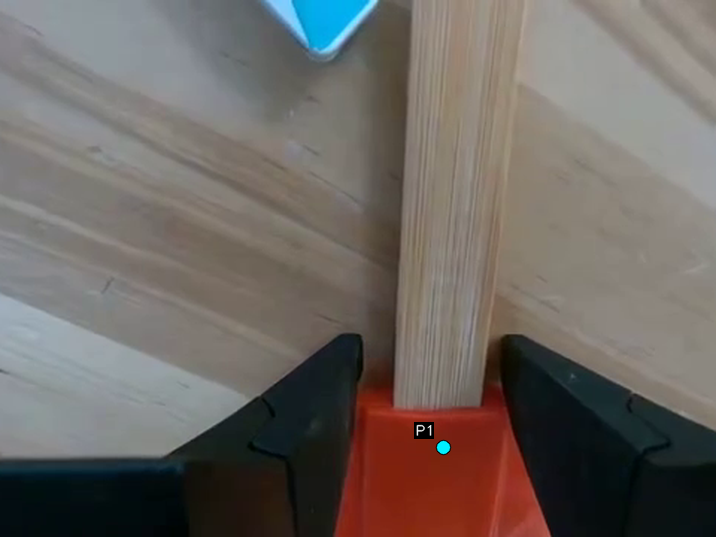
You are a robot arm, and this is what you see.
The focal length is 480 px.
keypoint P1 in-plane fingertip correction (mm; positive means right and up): +1, -11
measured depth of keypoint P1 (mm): 95
